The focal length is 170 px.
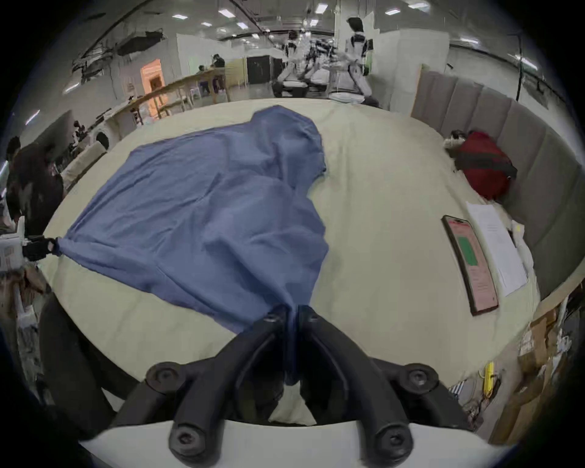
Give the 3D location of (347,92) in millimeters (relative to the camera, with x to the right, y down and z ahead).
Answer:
(735, -1907, 1741)

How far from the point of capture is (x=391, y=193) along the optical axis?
9.84 inches

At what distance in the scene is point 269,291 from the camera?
0.150 m

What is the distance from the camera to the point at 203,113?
25.69 inches

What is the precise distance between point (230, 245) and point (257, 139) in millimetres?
260

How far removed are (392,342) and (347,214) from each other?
16.0 centimetres

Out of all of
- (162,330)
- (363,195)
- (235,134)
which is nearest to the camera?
(162,330)

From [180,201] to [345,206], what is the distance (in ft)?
0.801

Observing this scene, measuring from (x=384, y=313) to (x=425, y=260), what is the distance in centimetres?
9.7

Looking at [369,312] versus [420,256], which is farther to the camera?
[420,256]

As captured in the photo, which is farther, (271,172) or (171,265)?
(271,172)

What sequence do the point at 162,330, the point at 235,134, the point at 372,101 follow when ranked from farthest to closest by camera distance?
the point at 372,101
the point at 235,134
the point at 162,330

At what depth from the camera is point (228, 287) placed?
0.506 ft

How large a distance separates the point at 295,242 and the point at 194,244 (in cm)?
11.7

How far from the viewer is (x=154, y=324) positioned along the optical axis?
0.137 m

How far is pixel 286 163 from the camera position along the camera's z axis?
26.4 cm

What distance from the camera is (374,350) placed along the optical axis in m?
0.126

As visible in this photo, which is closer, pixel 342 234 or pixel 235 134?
pixel 342 234

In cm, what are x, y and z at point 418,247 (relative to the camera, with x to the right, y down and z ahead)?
(16.5, 1.8, 18.8)

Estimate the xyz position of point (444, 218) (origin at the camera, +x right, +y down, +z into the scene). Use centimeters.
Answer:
(25.5, -2.8, 21.7)

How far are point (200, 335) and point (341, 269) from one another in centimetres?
16.2

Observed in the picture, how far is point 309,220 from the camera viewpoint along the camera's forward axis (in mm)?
203

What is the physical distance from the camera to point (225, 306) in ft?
0.470
